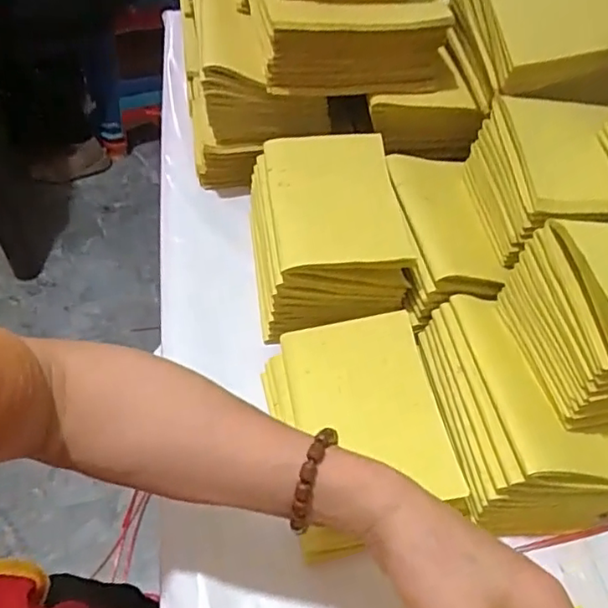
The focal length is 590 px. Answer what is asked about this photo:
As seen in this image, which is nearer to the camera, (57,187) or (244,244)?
(244,244)

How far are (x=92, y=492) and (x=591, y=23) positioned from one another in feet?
4.22

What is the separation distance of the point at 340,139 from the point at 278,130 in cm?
7.0

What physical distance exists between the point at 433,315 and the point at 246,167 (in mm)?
265

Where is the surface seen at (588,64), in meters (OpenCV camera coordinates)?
(0.237, -0.199, 0.495)

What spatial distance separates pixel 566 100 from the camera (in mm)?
519

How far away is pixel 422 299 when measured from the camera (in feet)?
1.66

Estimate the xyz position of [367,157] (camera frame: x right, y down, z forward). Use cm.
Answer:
(6.1, -14.1, 57.2)

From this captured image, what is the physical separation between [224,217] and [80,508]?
0.96m

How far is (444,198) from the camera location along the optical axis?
1.887 feet

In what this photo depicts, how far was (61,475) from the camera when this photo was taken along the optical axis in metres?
1.35

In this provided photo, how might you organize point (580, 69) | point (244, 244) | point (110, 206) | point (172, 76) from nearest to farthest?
point (580, 69) < point (244, 244) < point (172, 76) < point (110, 206)

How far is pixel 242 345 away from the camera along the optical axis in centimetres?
68.1

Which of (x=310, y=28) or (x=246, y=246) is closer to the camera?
(x=310, y=28)

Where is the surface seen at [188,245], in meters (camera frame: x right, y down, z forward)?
(-0.128, -0.064, 0.655)

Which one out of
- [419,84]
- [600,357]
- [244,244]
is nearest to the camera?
[600,357]

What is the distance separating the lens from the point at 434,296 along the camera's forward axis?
50.0 cm

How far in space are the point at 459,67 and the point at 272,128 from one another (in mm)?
189

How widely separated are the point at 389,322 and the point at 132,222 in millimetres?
1514

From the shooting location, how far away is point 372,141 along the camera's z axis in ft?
1.87

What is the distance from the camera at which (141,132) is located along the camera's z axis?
2.09 m

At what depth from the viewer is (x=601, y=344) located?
379 mm

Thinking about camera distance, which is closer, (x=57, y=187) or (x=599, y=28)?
(x=599, y=28)
